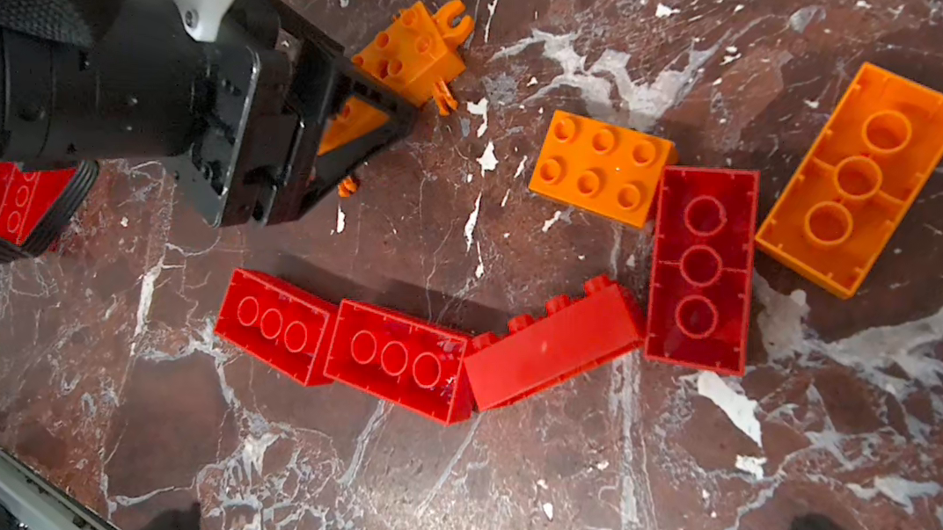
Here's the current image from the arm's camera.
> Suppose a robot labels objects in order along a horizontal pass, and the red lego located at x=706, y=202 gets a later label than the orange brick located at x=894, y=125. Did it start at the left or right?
right
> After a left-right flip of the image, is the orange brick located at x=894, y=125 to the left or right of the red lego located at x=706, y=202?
left
